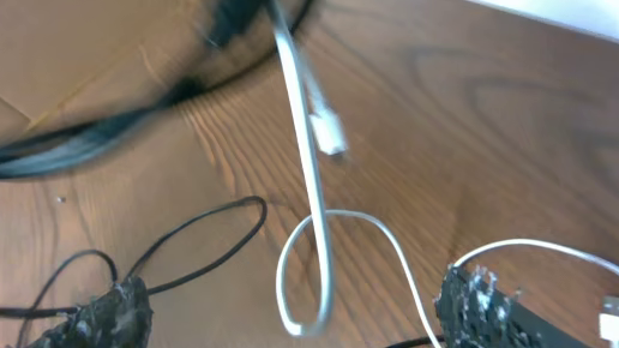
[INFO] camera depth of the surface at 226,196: 17 in
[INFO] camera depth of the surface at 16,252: 21 in
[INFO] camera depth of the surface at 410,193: 14 in
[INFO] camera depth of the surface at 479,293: 3 in
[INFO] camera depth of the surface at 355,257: 13 in
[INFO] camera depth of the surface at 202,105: 22 in
